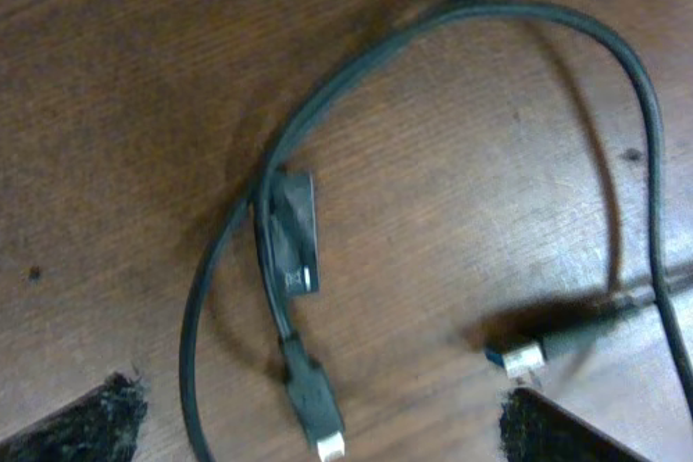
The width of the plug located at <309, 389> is 1.2 centimetres.
